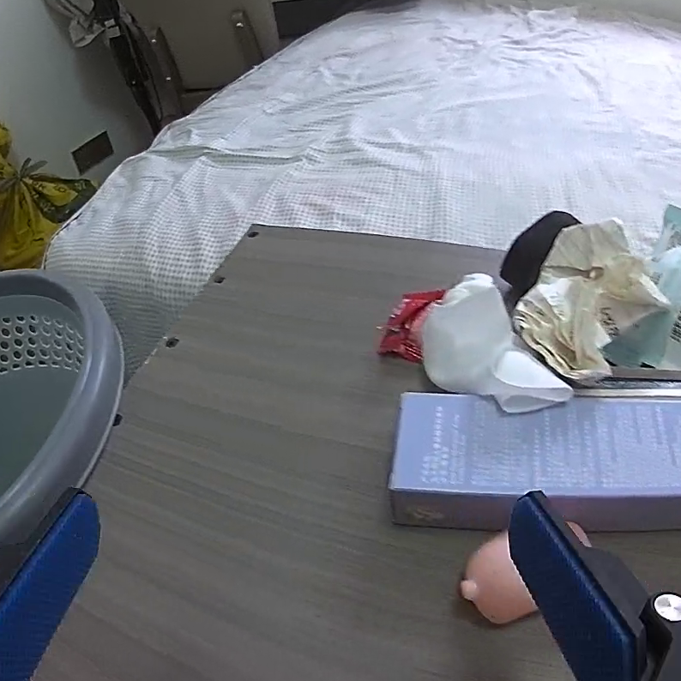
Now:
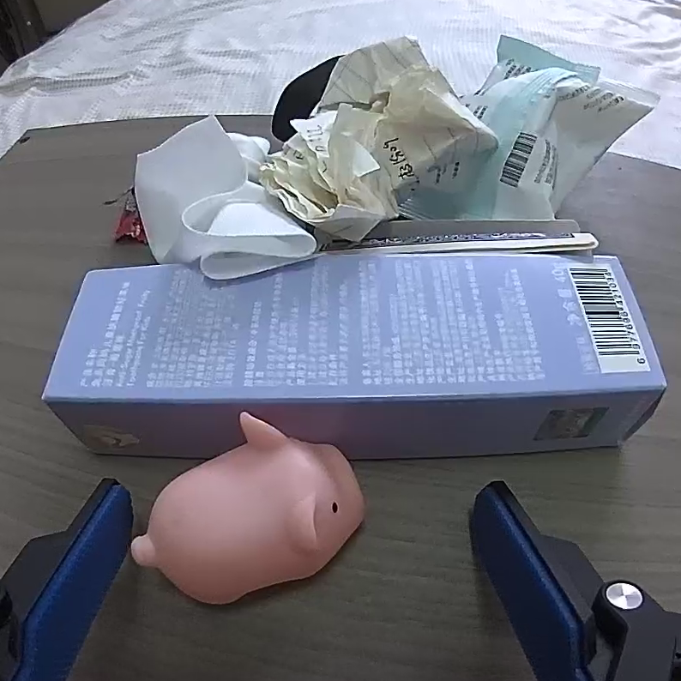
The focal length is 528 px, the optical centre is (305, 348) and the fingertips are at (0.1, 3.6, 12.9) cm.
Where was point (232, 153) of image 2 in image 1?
[502, 309]
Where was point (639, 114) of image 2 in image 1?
out of view
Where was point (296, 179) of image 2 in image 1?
[546, 336]
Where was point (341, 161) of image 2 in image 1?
[581, 328]
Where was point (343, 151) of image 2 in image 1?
[581, 320]
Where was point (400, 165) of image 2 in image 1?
[610, 327]
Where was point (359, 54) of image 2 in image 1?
[580, 229]
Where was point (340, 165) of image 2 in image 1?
[583, 335]
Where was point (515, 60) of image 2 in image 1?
[677, 225]
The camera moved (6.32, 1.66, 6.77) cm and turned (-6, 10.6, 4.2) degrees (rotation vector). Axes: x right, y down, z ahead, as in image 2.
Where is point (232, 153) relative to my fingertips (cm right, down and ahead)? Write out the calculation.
Match in image 1: (502, 309)
Lens distortion: too large to triangulate
Estimated depth: about 15.5 cm
Right of the camera: about -2.2 cm
Down from the camera: about -6.1 cm
From the fingertips = (right, down, depth) - fingertips = (-2.2, -6.1, 15.5) - (0.1, 3.6, 12.9) = (-2.3, -9.7, 2.6) cm
Is that point where the fingertips would close? no
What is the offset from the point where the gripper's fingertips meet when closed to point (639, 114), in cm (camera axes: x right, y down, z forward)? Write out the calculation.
Match in image 1: out of view, so can't triangulate
Estimated depth: about 16.4 cm
Right of the camera: about 13.3 cm
Down from the camera: about -9.3 cm
From the fingertips = (right, down, depth) - fingertips = (13.3, -9.3, 16.4) - (0.1, 3.6, 12.9) = (13.2, -12.9, 3.5) cm
Is that point where the fingertips would close? no
